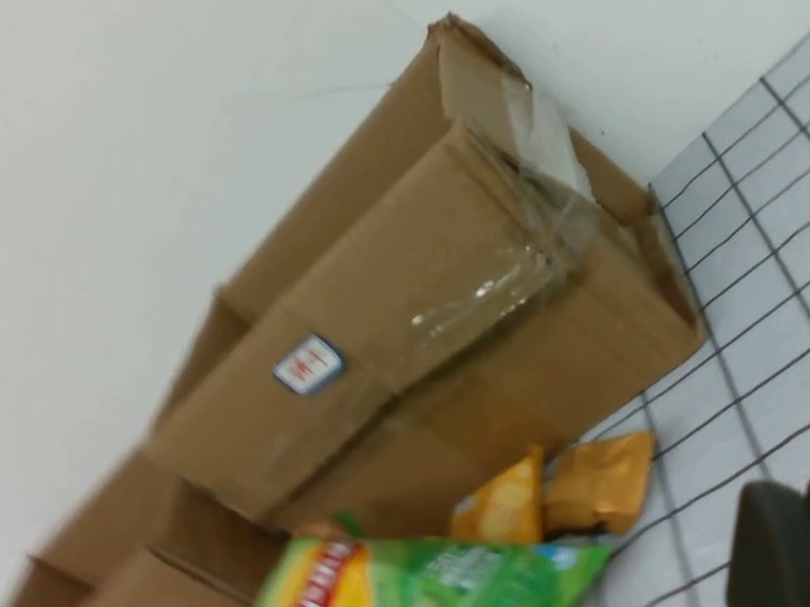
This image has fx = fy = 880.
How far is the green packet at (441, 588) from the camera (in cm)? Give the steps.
Physical span ≈ 15.5 cm
Opposite edges: (264, 588), (584, 588)
Span in pixels = 584 - 264 = 320 px
Distance = focal length * physical span / span in pixels = 880 * 15.5 / 320 = 42.6 cm
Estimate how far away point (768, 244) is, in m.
0.480
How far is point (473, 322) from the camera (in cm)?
43.6
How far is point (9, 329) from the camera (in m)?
0.666
